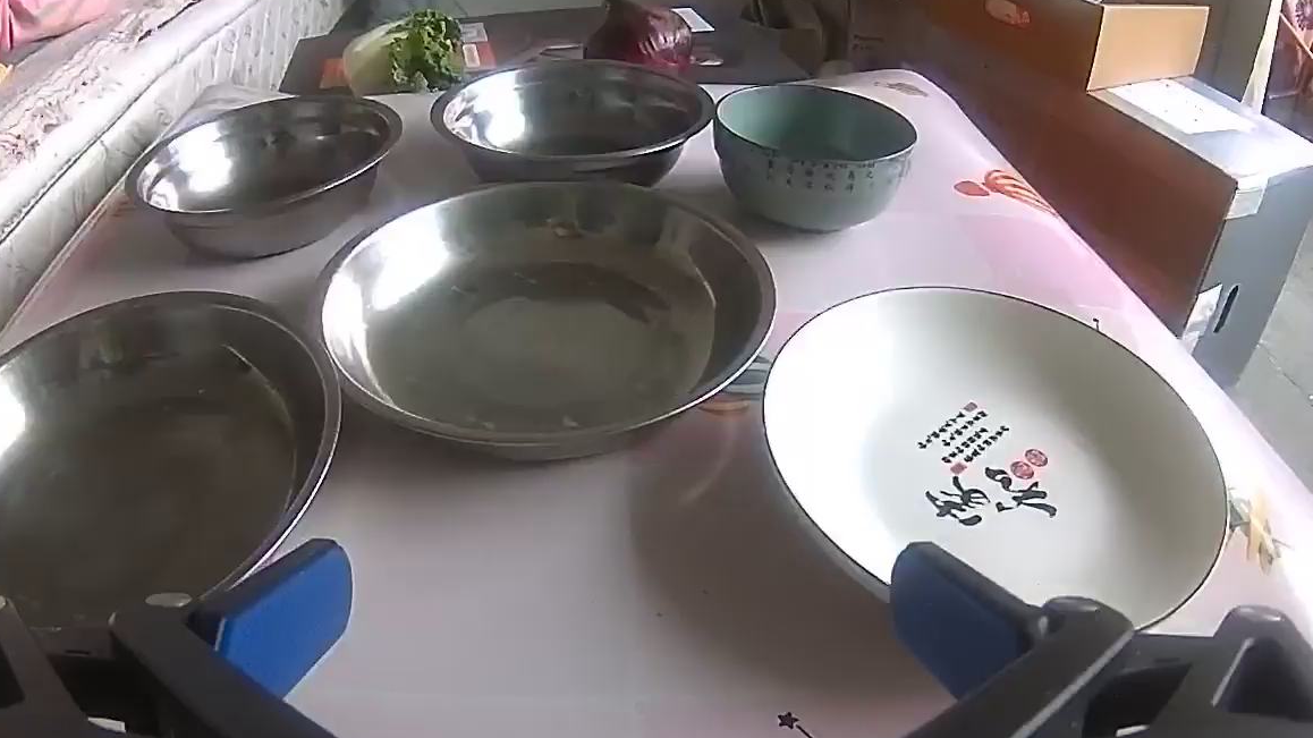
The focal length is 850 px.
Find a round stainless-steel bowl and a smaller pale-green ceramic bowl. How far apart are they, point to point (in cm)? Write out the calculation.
Round stainless-steel bowl: pixel (526, 317), depth ≈ 38.7 cm
Smaller pale-green ceramic bowl: pixel (847, 163), depth ≈ 40.4 cm
Gap across the image ≈ 17.4 cm
Depth gap = 40.4 - 38.7 = 1.7 cm
Total distance = sqrt(gap across the image^2 + depth gap^2) = sqrt(17.4^2 + 1.7^2) = 17.5 cm
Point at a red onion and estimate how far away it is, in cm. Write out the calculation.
Pixel: (640, 35)
Opposite edges: (600, 26), (692, 42)
Size in the image = sqrt((692 - 600)^2 + (42 - 26)^2) = 93 px
True size ≈ 8.3 cm
Depth = focal length * true size / size in the image = 850 * 8.3 / 93 = 75.9 cm
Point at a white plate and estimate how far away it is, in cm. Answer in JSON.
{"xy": [980, 424], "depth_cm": 32.1}
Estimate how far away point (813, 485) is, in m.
0.29
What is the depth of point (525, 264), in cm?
41.9
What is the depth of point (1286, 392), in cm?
108.4
